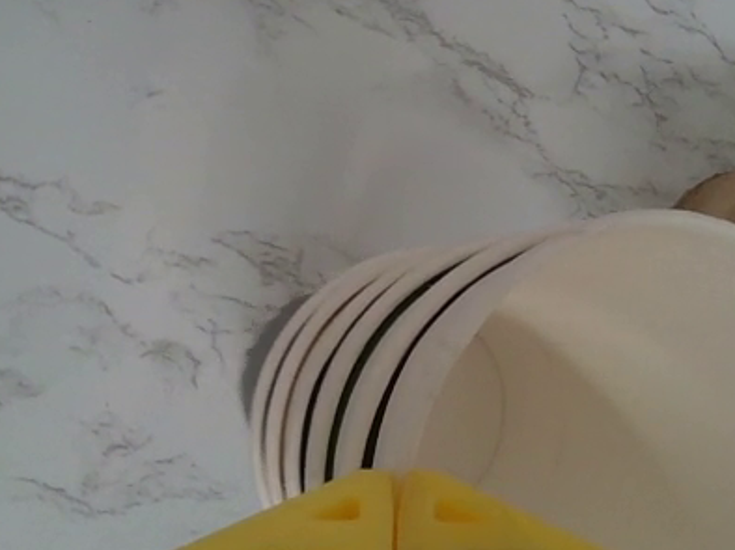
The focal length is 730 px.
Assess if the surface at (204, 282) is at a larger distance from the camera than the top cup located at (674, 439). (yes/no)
yes
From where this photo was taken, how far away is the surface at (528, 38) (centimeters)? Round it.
32 cm
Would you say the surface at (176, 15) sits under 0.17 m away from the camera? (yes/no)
no
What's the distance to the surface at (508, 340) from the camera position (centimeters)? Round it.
16 cm
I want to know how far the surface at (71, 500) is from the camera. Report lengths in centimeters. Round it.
29 cm
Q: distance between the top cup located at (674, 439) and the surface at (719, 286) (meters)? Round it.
0.03 m
